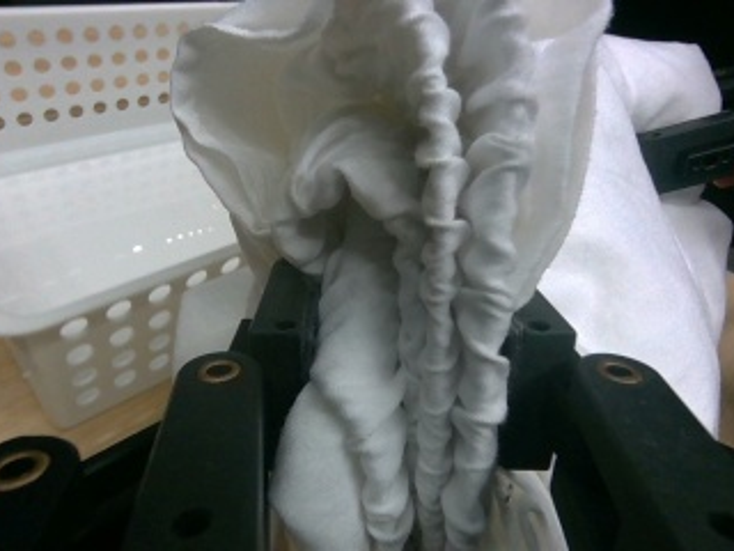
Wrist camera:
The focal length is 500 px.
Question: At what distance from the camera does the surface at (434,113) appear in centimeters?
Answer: ~6.6 cm

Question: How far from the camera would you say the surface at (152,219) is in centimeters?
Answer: ~28.8 cm

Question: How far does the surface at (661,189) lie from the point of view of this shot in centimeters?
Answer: ~19.2 cm

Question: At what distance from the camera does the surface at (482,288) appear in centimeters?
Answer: ~6.9 cm

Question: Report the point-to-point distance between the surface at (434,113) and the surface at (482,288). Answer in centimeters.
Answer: ~2.4 cm

